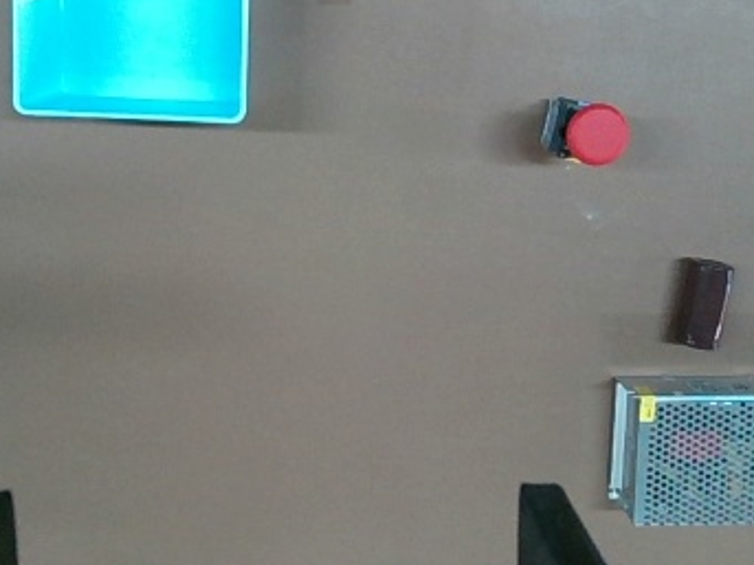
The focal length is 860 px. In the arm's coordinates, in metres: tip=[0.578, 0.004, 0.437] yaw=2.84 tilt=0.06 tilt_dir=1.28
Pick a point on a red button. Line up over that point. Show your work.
Red button: pixel (599, 133)
Going straight down, the gripper lands at: (310, 178)
Gap right in the image ≈ 0.179 m
Gap up in the image ≈ 0.036 m
Image right, in the arm's axes = (cos(yaw), sin(yaw)) = (cos(2.84), sin(2.84)) = (-0.955, 0.297)
Image up, in the arm's axes = (-sin(yaw), cos(yaw)) = (-0.297, -0.955)
Move = gap right * image right + gap up * image up = 0.179 * (-0.955, 0.297) + 0.036 * (-0.297, -0.955) = (-0.182, 0.019) m
Target = tip + move = (0.578, 0.004) + (-0.182, 0.019) = (0.396, 0.023) m
Distance to move = sqrt((-0.182)^2 + 0.019^2) = 0.183 m
Lined up already (within 0.02 m)? 0.183 >= 0.02, so no
